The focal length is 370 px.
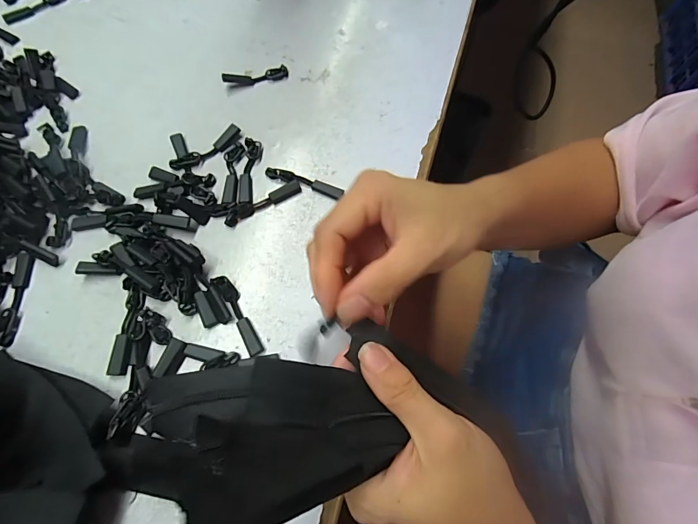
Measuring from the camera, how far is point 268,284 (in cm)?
24.9

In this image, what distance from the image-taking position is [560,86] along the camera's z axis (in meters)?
1.54

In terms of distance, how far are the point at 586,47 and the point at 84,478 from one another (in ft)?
6.33

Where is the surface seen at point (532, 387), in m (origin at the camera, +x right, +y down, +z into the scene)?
(0.153, 0.104, 0.313)

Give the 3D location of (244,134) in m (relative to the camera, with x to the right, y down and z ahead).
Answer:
(-0.082, -0.100, 0.286)

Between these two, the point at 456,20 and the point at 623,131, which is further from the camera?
the point at 456,20

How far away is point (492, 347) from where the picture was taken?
1.180 feet

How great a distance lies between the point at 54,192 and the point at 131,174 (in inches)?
1.89

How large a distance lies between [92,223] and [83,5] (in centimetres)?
23.4

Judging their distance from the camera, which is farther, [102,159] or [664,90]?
[664,90]

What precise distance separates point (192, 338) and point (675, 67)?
5.754 feet

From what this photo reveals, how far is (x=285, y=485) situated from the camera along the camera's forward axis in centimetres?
12.0

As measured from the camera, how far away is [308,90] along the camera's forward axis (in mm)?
307

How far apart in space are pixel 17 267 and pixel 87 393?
0.347ft

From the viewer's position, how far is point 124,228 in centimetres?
25.5

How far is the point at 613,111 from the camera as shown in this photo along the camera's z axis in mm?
1532

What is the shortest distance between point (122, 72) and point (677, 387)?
1.448 ft

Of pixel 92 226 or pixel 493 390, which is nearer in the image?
pixel 92 226

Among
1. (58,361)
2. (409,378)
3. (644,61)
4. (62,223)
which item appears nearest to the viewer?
(409,378)

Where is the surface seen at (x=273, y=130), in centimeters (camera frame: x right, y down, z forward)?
(-6.0, -10.6, 29.0)

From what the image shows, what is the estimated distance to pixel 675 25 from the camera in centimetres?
127.9

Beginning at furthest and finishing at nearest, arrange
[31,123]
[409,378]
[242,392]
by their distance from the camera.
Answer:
[31,123] > [409,378] > [242,392]

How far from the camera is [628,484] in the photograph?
0.626 ft
